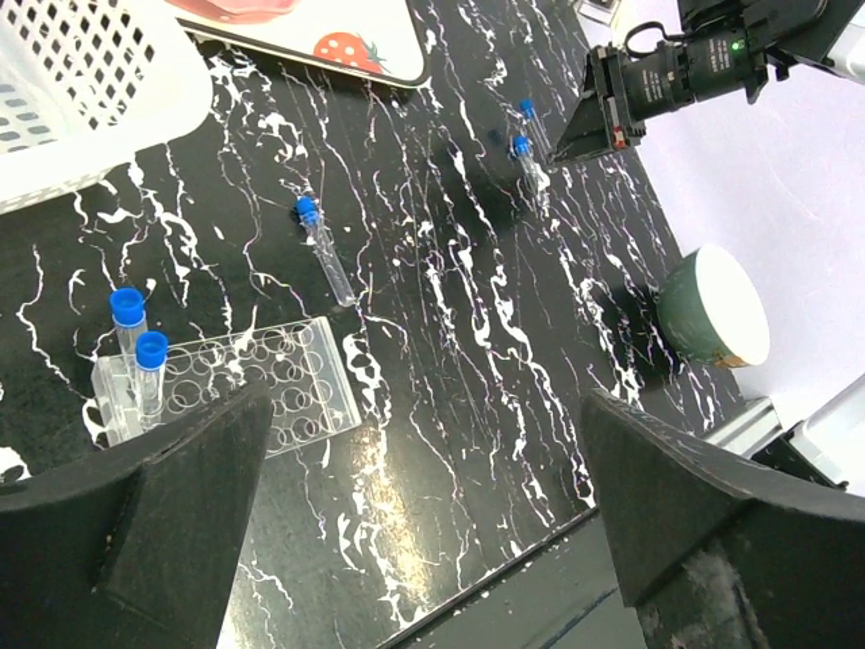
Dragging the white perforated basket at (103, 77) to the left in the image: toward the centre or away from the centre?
Away from the centre

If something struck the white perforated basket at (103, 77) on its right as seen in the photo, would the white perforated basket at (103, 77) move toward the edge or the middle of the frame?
The edge

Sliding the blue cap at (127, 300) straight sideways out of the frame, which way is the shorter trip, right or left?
Left

